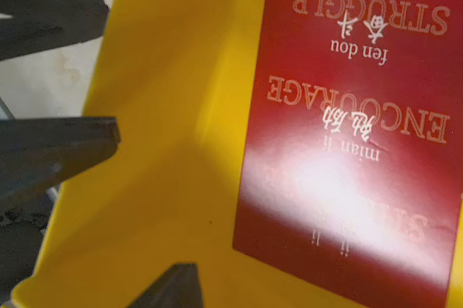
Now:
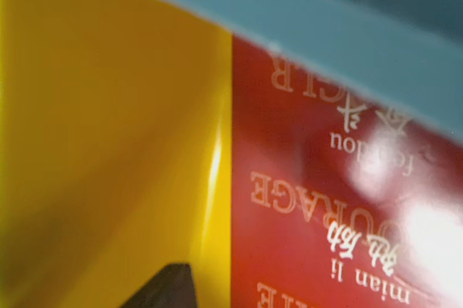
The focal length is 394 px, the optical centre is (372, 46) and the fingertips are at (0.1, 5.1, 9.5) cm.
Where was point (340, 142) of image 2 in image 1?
[337, 46]
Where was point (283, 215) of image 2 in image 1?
[290, 107]
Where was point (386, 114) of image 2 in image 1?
[370, 23]
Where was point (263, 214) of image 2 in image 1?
[275, 108]
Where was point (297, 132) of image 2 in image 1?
[306, 44]
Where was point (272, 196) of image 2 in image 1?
[283, 93]
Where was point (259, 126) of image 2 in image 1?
[279, 40]
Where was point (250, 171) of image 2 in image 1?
[268, 75]
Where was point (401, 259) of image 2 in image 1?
[375, 126]
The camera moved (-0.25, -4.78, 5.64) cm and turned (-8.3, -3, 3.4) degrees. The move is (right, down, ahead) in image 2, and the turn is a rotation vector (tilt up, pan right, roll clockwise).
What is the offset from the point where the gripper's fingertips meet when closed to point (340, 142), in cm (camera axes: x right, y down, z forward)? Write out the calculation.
In image 1: (337, 46)
Lens distortion: small
Without the rotation = (337, 46) rotated by (8.3, 3, -3.4) degrees = (356, -10)
Disparity in y = -10 - 142 = -152 px
Pixels from centre = -10 - 46 = -56 px
Depth = (focal length × move down - pixels from centre × move ahead) / disparity = (394 × (-4.78) - (-56) × 5.64) / (-152) = (-1883.32 - (-315.84)) / (-152) = -1567.48 / (-152) = 10.3 cm
Right of the camera ≈ -0.9 cm
Down from the camera ≈ 2.3 cm
Offset = (right, down, depth) - fingertips = (-0.9, 2.3, 10.3) - (0.1, 5.1, 9.5) = (-1.0, -2.8, 0.8) cm
Would closing now pinch that exact spot? no
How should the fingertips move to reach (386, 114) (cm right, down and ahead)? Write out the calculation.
In image 1: (370, 23)
Lens distortion: small
Without the rotation = (370, 23) rotated by (8.3, 3, -3.4) degrees = (388, -36)
Disparity in y = -36 - 114 = -150 px
Pixels from centre = -36 - 46 = -82 px
Depth = (focal length × move down - pixels from centre × move ahead) / disparity = (394 × (-4.78) - (-82) × 5.64) / (-150) = (-1883.32 - (-462.48)) / (-150) = -1420.84 / (-150) = 9.5 cm
Right of the camera = (x - centre x) × depth / focal length = (386 - 372) × 9.5 / 394 = 0.3 cm
Down from the camera = (y - centre y) × depth / focal length = (114 - 46) × 9.5 / 394 = 1.6 cm
Offset = (right, down, depth) - fingertips = (0.3, 1.6, 9.5) - (0.1, 5.1, 9.5) = (0.2, -3.5, 0.0) cm
Would closing now pinch that exact spot? no
